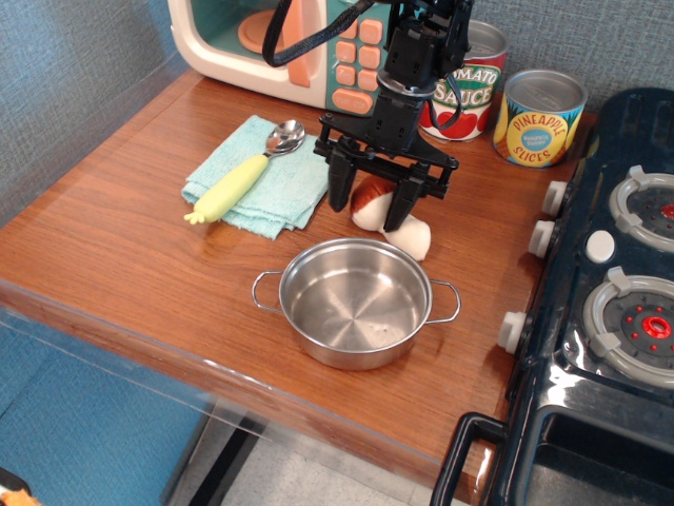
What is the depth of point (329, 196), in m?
0.478
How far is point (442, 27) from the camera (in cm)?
42.1
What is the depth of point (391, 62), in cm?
41.5
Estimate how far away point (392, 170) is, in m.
0.459
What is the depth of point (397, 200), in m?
0.460
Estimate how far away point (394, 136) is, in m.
0.438
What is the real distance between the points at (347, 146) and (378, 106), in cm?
4.2
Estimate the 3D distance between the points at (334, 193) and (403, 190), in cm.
5.4
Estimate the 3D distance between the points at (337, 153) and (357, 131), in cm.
2.1
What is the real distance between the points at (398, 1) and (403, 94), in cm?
5.7
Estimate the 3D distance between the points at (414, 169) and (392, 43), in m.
0.088
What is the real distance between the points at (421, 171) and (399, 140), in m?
0.029
